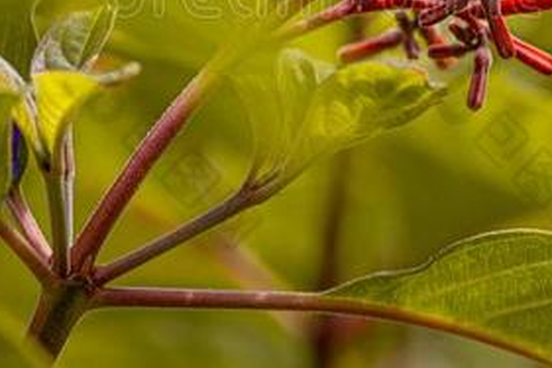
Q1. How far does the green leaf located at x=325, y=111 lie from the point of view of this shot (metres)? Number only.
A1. 0.254

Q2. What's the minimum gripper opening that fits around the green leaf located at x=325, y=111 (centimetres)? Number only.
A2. 1.1

